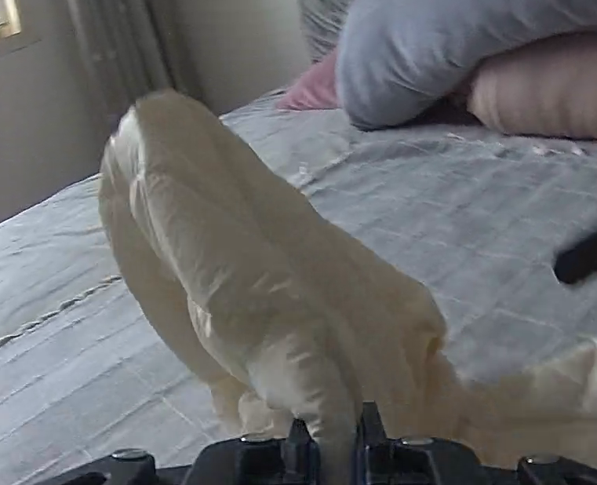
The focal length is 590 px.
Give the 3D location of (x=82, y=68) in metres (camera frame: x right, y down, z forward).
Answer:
(-0.856, -0.692, 2.134)

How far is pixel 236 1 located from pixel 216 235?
81.96 inches

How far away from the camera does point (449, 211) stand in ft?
1.925

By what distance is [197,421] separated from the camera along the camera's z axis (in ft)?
1.221

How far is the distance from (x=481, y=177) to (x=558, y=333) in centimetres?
31.6

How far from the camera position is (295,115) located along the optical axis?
4.114ft

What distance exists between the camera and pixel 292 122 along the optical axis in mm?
1191

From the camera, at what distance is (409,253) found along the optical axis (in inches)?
20.71

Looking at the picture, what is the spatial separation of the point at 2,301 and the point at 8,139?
1.564m

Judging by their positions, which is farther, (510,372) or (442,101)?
(442,101)

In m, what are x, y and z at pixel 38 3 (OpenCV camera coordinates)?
(-1.023, -0.942, 1.995)

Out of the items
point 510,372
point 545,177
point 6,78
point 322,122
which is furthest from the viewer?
point 6,78

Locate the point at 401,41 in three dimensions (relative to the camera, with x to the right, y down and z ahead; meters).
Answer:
(0.151, -0.304, 0.839)

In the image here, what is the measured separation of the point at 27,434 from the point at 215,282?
339 mm

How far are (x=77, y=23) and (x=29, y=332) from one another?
1761 millimetres

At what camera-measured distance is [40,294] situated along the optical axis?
671 millimetres

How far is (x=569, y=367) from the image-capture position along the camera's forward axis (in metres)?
0.292

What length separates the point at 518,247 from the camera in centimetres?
47.9

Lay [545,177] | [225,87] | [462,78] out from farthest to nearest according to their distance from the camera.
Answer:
[225,87], [462,78], [545,177]

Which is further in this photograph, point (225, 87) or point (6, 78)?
point (225, 87)

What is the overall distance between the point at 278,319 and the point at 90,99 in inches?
86.43

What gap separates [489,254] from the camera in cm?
48.1

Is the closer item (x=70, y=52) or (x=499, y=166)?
(x=499, y=166)
